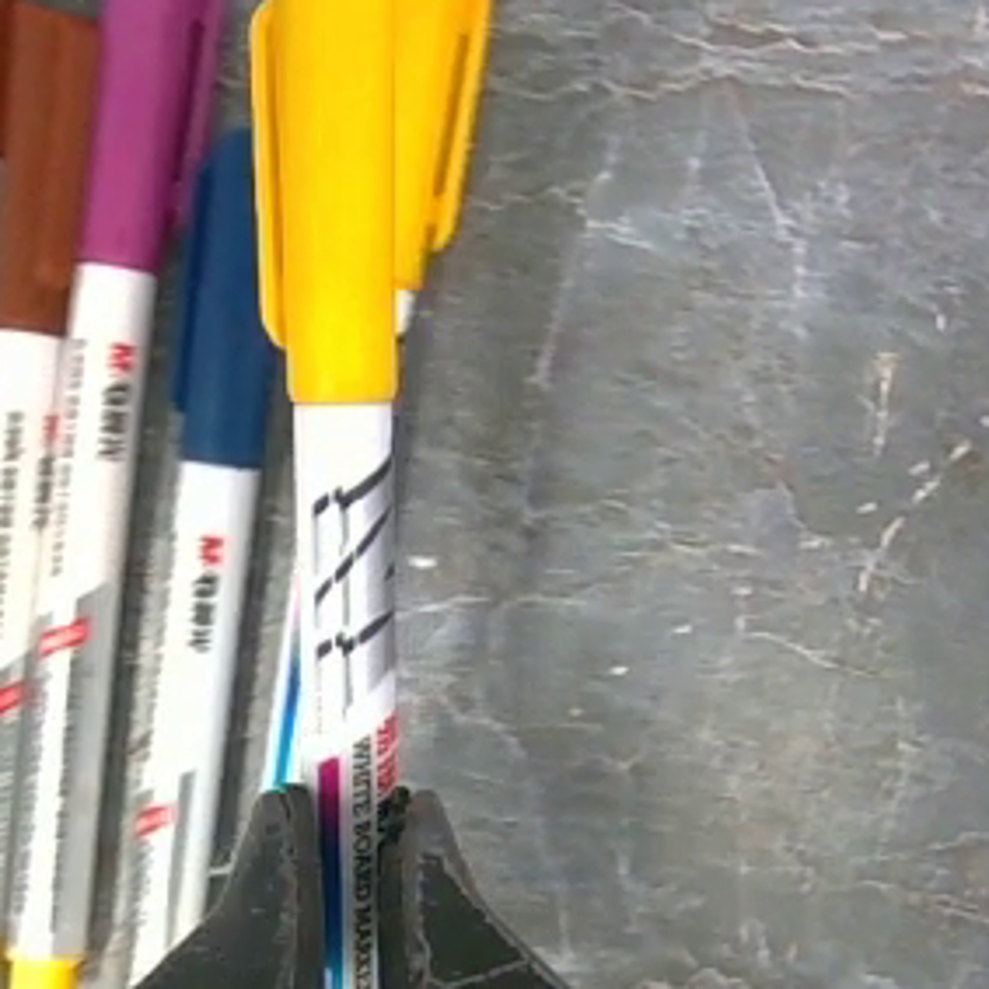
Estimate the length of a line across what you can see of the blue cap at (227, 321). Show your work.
Real size: about 4.0 cm
Opposite edges: (227, 134), (227, 463)
Size in pixels = 463 - 134 = 329 px
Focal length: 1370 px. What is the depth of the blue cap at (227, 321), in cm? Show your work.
Distance from the camera = focal length * real size / size in pixels = 1370 * 4.0 / 329 = 16.7 cm
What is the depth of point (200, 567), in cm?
17.5
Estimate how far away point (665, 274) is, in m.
0.171
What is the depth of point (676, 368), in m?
0.173
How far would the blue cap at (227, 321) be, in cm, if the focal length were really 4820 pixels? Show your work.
Distance from the camera = focal length * real size / size in pixels = 4820 * 4.0 / 329 = 58.6 cm
